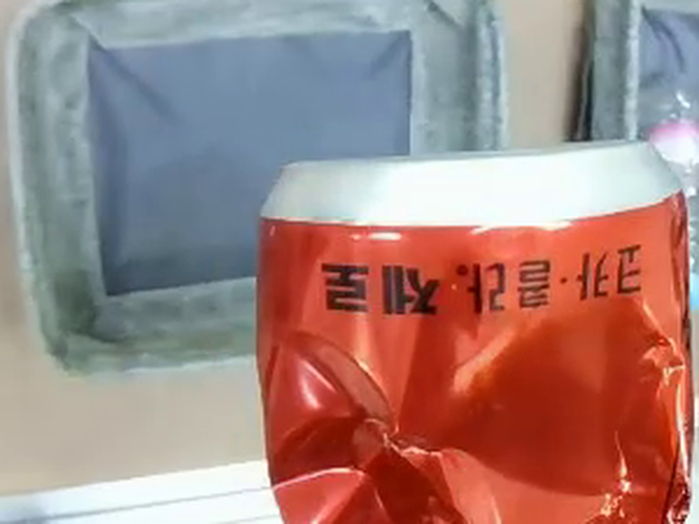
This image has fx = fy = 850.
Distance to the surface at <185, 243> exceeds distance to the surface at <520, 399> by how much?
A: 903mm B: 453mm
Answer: B
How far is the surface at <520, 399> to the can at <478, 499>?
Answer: 13mm
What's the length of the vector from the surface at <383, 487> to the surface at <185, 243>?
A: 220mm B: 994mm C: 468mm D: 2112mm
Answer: C
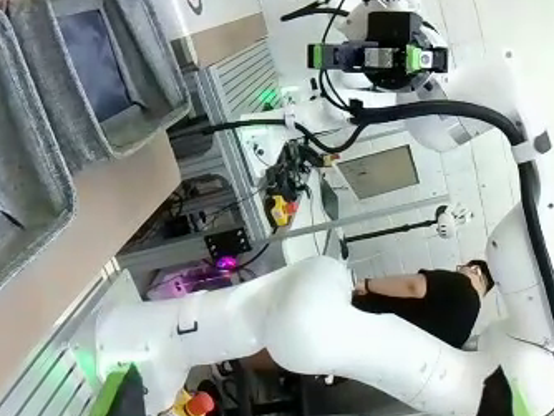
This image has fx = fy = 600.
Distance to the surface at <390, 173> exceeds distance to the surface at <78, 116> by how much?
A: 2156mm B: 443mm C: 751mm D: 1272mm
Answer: A
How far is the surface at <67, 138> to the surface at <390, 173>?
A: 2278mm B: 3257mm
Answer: A
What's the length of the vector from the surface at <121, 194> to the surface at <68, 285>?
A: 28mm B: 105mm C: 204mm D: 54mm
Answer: C
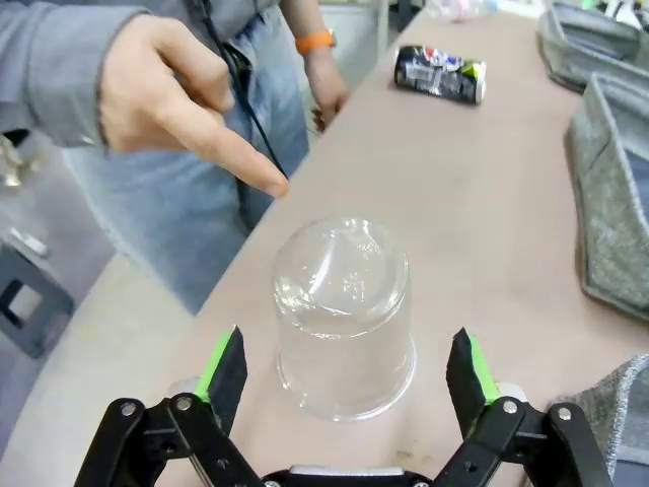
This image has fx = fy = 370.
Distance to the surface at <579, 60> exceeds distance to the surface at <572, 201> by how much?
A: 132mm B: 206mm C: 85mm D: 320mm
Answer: C
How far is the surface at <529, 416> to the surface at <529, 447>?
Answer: 10mm
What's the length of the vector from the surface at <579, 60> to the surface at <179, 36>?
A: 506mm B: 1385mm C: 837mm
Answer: A
